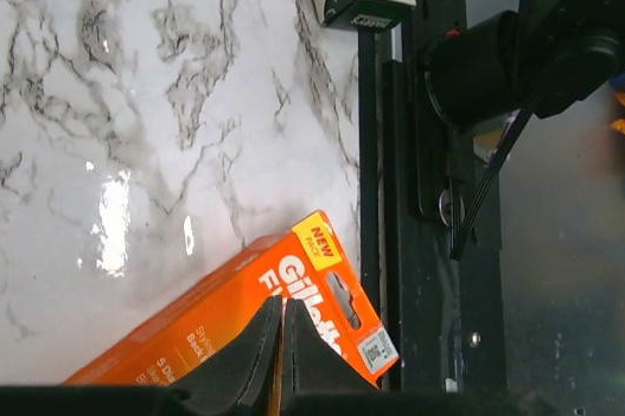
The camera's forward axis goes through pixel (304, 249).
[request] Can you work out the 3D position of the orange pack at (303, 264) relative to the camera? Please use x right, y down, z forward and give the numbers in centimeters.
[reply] (-0.1, 0.7, 21.8)
